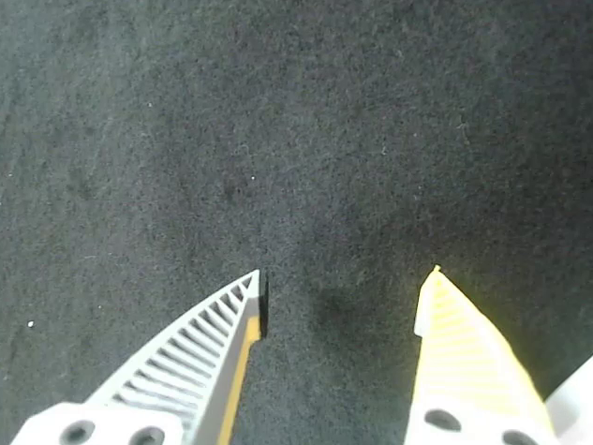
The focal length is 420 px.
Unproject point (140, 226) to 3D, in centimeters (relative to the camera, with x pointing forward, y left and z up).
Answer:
(15.4, 5.7, -0.1)

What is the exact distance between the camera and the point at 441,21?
0.129 m

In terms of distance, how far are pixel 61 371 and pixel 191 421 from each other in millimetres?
110

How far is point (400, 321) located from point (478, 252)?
0.097 feet

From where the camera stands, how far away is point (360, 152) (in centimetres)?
13.2

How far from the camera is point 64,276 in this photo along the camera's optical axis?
6.41 inches

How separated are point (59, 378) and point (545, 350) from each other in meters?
0.164

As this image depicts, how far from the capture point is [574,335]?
11.0 centimetres

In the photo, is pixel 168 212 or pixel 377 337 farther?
pixel 168 212

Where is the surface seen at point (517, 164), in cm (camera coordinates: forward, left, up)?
(11.9, -6.2, 1.6)

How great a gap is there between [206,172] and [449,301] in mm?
90

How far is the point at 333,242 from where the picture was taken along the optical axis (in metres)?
0.132

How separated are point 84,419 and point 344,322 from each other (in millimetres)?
75

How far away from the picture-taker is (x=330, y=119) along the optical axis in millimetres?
136

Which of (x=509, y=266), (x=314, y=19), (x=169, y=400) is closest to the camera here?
(x=169, y=400)

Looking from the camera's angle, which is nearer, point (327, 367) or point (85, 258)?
point (327, 367)

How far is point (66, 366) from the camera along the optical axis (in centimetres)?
15.8

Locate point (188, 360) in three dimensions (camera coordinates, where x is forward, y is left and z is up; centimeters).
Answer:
(9.1, 2.3, -3.0)

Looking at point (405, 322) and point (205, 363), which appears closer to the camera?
point (205, 363)

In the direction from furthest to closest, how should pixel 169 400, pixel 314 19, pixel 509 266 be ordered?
pixel 314 19 → pixel 509 266 → pixel 169 400

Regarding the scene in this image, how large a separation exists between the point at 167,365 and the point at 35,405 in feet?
0.360

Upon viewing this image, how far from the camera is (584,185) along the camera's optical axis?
11.3cm

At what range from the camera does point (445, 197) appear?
0.124 metres
